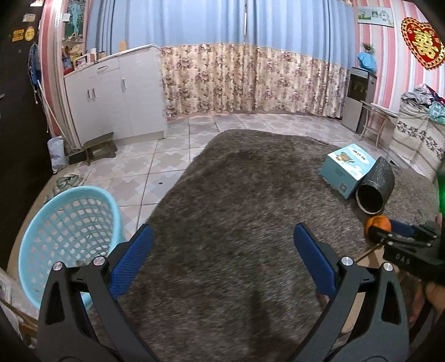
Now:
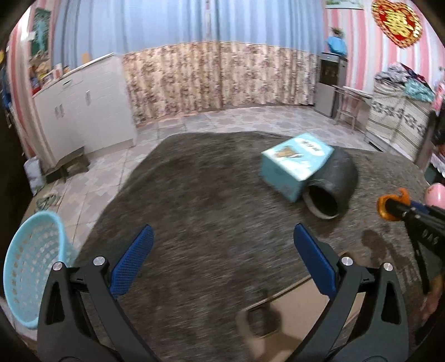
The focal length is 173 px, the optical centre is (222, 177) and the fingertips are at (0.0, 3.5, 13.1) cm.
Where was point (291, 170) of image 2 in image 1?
[349, 171]
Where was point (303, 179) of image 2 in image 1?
[357, 180]
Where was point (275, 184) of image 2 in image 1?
[332, 183]
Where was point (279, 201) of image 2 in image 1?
[336, 197]
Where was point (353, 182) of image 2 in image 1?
[391, 187]
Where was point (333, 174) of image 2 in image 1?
[378, 178]
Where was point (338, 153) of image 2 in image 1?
[381, 162]
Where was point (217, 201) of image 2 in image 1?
[289, 191]
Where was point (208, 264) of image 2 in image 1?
[290, 242]
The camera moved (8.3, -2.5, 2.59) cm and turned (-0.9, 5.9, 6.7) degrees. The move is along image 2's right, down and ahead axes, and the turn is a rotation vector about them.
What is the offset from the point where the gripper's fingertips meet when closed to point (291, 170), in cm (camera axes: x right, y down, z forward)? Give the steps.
Match in image 1: (349, 171)
Lens distortion: too large to triangulate
Depth by eye ≈ 20.4 cm
Right of the camera ≈ 8.8 cm
Down from the camera ≈ -0.9 cm
From the fingertips = (right, down, depth) - fingertips = (8.8, -0.9, 20.4) - (0.0, 3.5, 13.1) = (8.8, -4.4, 7.3) cm
Between the fingers? no
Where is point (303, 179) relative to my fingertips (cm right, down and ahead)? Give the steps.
Match in image 1: (357, 180)
Lens distortion: too large to triangulate
Depth by eye ≈ 19.2 cm
Right of the camera ≈ 9.8 cm
Down from the camera ≈ 0.3 cm
From the fingertips = (right, down, depth) - fingertips = (9.8, 0.3, 19.2) - (0.0, 3.5, 13.1) = (9.8, -3.2, 6.1) cm
Between the fingers? no
